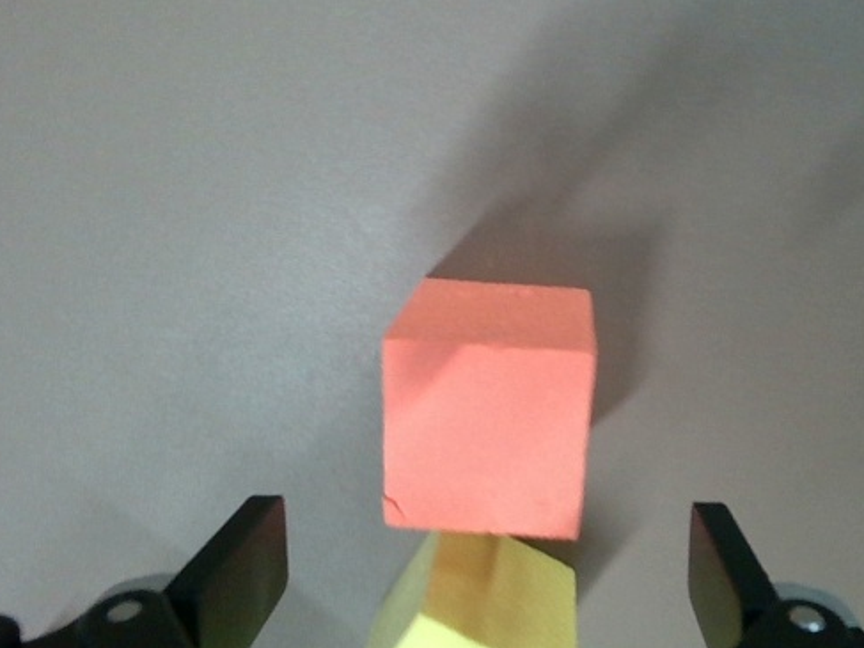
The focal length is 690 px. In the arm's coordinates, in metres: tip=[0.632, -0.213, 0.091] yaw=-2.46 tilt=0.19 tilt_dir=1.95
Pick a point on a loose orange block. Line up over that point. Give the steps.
Loose orange block: at (490, 409)
Going straight down, the gripper lands at: (503, 459)
Offset right in the image ≈ -0.002 m
Offset up in the image ≈ 0.016 m
Image right, in the arm's axes = (cos(yaw), sin(yaw)) = (cos(-2.46), sin(-2.46)) = (-0.777, -0.630)
Image up, in the arm's axes = (-sin(yaw), cos(yaw)) = (0.630, -0.777)
Move = offset right · image right + offset up · image up = -0.002 · (-0.777, -0.630) + 0.016 · (0.630, -0.777) = (0.012, -0.011) m
Goal = tip + move = (0.632, -0.213) + (0.012, -0.011) = (0.644, -0.224) m
Distance to move = √(0.012² + (-0.011)²) = 0.016 m
Lined up already (within 0.02 m)? 0.016 < 0.02, so yes
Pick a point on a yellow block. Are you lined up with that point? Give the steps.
Yellow block: at (479, 625)
Going straight down, the gripper lands at: (503, 459)
Offset right in the image ≈ -0.011 m
Offset up in the image ≈ -0.069 m
Image right, in the arm's axes = (cos(yaw), sin(yaw)) = (cos(-2.46), sin(-2.46)) = (-0.777, -0.630)
Image up, in the arm's axes = (-sin(yaw), cos(yaw)) = (0.630, -0.777)
Move = offset right · image right + offset up · image up = -0.011 · (-0.777, -0.630) + (-0.069) · (0.630, -0.777) = (-0.035, 0.061) m
Goal = tip + move = (0.632, -0.213) + (-0.035, 0.061) = (0.597, -0.152) m
Distance to move = √((-0.035)² + 0.061²) = 0.070 m
Lined up (within 0.02 m)? 0.070 ≥ 0.02, so no
